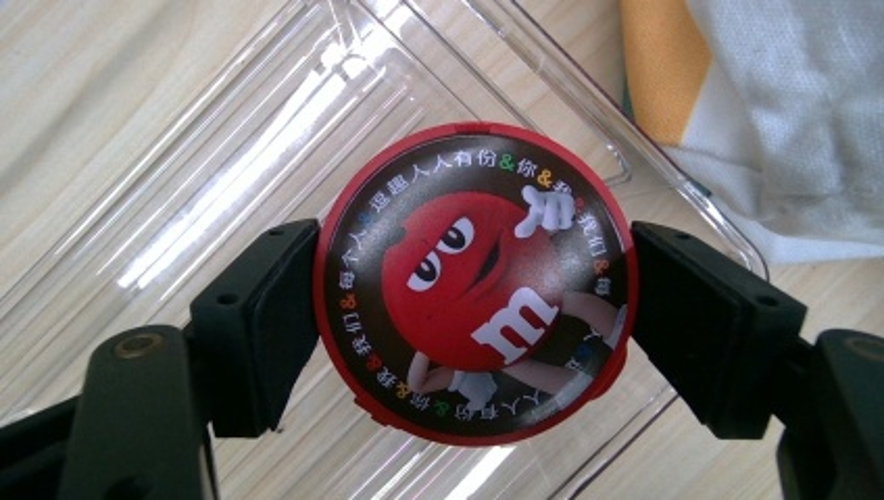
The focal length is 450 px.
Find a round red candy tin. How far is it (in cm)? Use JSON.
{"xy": [476, 278], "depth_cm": 8.5}
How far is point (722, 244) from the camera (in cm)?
16.9
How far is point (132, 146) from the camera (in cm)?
16.7
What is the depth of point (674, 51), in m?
0.129
